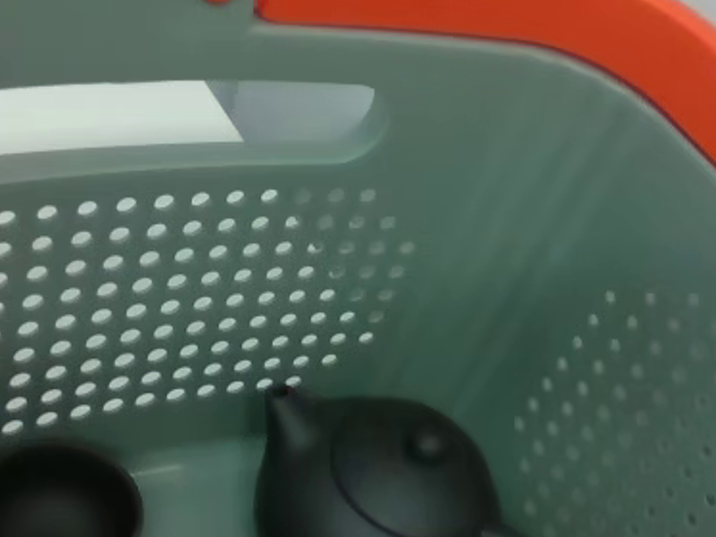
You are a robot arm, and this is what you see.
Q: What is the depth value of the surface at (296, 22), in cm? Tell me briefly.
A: The camera sees the surface at (296, 22) at a depth of 28.8 centimetres.
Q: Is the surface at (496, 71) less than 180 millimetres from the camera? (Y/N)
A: N
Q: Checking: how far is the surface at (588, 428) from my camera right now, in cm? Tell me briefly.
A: The distance from the camera to the surface at (588, 428) is 36.0 centimetres.
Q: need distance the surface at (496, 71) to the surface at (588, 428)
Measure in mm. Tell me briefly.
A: distance from the surface at (496, 71) to the surface at (588, 428) is roughly 117 millimetres
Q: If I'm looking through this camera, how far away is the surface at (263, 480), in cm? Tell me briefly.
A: The surface at (263, 480) appears at a camera distance of 36.9 centimetres.
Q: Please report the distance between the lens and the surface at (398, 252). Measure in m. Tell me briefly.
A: Relative to the camera, the surface at (398, 252) sits at a depth of 0.361 metres.
